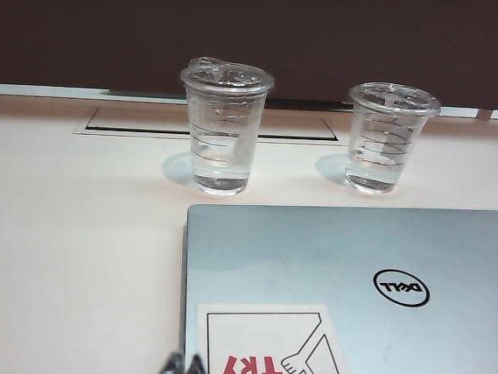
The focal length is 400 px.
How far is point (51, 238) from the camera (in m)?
0.360
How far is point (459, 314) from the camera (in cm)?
28.3
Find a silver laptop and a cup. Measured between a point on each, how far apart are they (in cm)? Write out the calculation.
Silver laptop: at (403, 278), depth ≈ 31.2 cm
Cup: at (227, 92), depth ≈ 36.9 cm
Difference across the image ≈ 21.3 cm
Depth difference = 36.9 − 31.2 = 5.7 cm
Total distance = √(difference across the image² + depth difference²) = √(21.3² + 5.7²) = 22.0 cm
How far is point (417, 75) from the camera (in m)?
0.689
